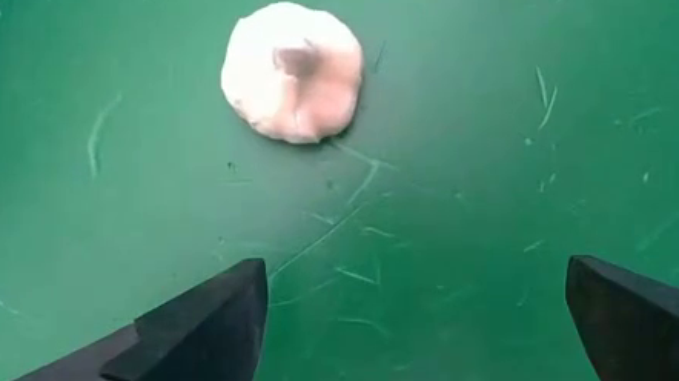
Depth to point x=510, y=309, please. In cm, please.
Looks like 14.3 cm.
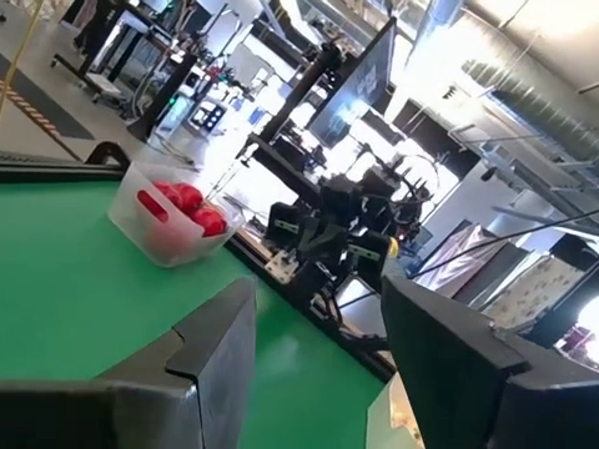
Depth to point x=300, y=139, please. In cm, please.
Looks like 143.9 cm.
